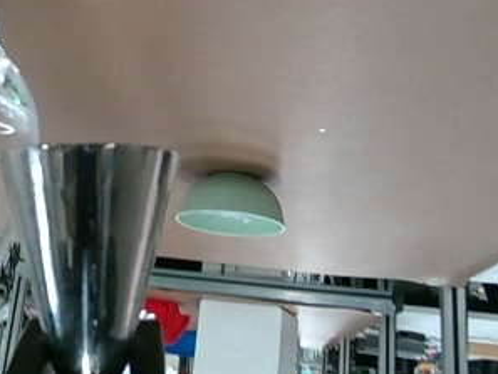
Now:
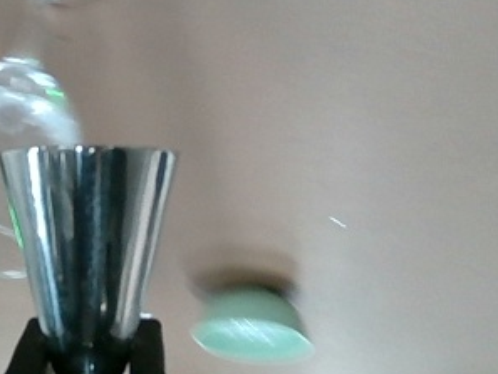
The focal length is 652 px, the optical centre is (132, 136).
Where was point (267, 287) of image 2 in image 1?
[247, 174]
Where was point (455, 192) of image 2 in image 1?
[441, 112]
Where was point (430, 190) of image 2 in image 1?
[416, 109]
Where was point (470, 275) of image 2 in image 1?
[448, 174]
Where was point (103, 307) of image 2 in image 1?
moved
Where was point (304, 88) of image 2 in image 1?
[291, 20]
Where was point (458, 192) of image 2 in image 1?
[445, 112]
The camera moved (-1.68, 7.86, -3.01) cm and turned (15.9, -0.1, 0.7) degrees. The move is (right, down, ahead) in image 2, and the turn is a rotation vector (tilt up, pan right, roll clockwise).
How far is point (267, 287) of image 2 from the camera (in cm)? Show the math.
In image 1: (247, 174)
Lens distortion: small
Corrected for the turn = (247, 174) rotated by (-15.9, 0.1, -0.7) degrees = (256, 362)
Parallax in y = 362 - 287 = 75 px
Pixels from centre = 362 - 136 = 226 px
Depth = (focal length * move down - pixels from centre * move ahead) / parallax = (652 * 7.86 - 226 * (-3.01)) / 75 = (5124.72 - (-680.26)) / 75 = 5804.98 / 75 = 77.4 cm
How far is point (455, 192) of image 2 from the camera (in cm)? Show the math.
In image 1: (441, 112)
Lens distortion: small
Corrected for the turn = (441, 112) rotated by (-15.9, 0.1, -0.7) degrees = (452, 292)
Parallax in y = 292 - 192 = 100 px
Pixels from centre = 292 - 136 = 156 px
Depth = (focal length * move down - pixels from centre * move ahead) / parallax = (652 * 7.86 - 156 * (-3.01)) / 100 = (5124.72 - (-469.56)) / 100 = 5594.28 / 100 = 55.9 cm
